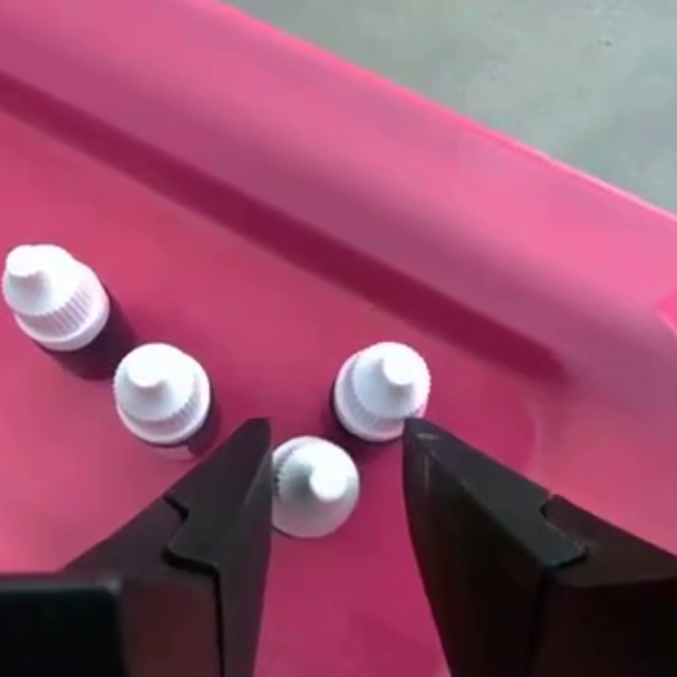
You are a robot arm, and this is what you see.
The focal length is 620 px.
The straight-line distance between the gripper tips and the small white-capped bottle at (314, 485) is 0.01 m.
